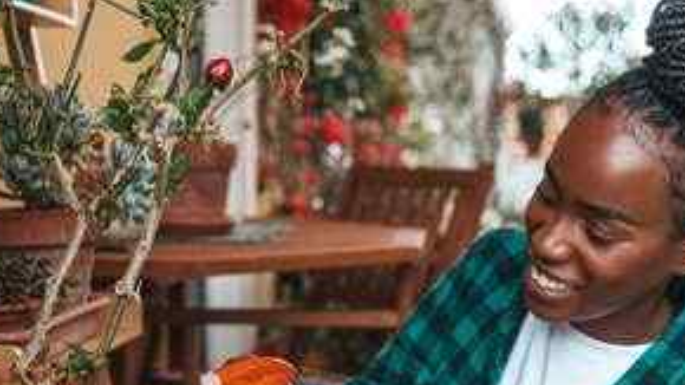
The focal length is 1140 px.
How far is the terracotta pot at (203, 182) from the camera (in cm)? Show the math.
Edge pixels: (198, 145), (198, 235)
Actual span: about 18.8 cm
Span in pixels = 235 - 145 = 90 px
Depth = focal length * actual span / span in pixels = 1140 * 18.8 / 90 = 238.1 cm
